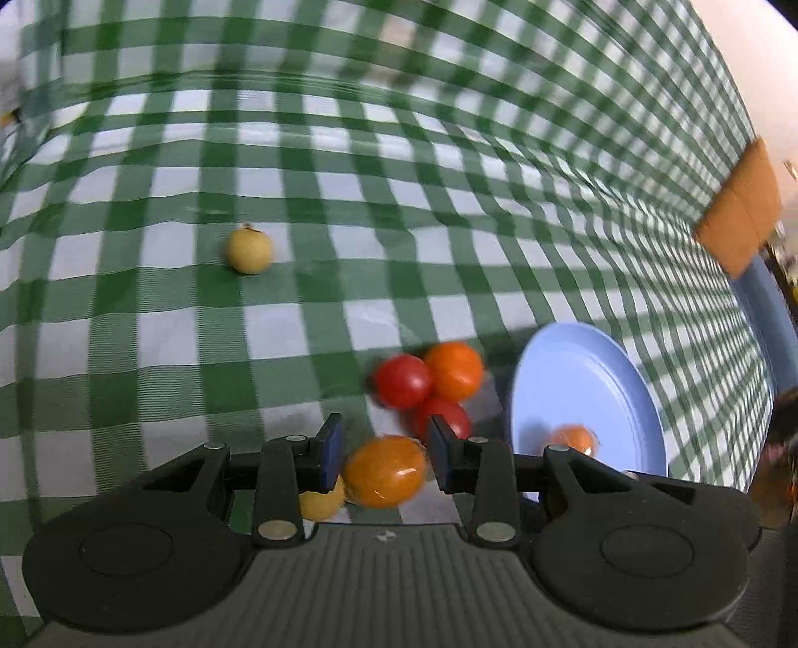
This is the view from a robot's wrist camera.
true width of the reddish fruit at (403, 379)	31 millimetres
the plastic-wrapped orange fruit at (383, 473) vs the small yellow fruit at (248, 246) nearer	The plastic-wrapped orange fruit
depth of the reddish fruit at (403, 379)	199 millimetres
